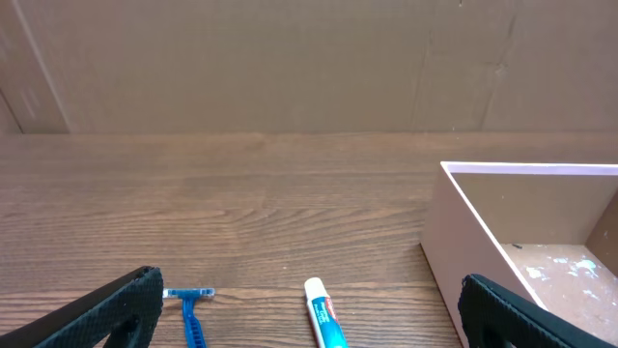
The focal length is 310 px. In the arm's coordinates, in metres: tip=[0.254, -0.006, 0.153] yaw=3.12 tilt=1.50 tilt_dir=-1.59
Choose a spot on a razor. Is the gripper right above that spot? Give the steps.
Razor: at (193, 320)
Where the gripper would land: below the picture
Gap right in the picture ≈ -0.091 m
Gap up in the picture ≈ 0.095 m
Picture right, in the arm's axes = (cos(yaw), sin(yaw)) = (cos(3.12), sin(3.12)) = (-1.000, 0.022)
Picture up, in the arm's axes = (-sin(yaw), cos(yaw)) = (-0.022, -1.000)
Move = gap right · picture right + gap up · picture up = -0.091 · (-1.000, 0.022) + 0.095 · (-0.022, -1.000) = (0.089, -0.097) m
Goal = tip + move = (0.254, -0.006) + (0.089, -0.097) = (0.343, -0.103) m
Distance to move = √(0.089² + (-0.097)²) = 0.132 m
Lined up (within 0.02 m)? 0.132 ≥ 0.02, so no
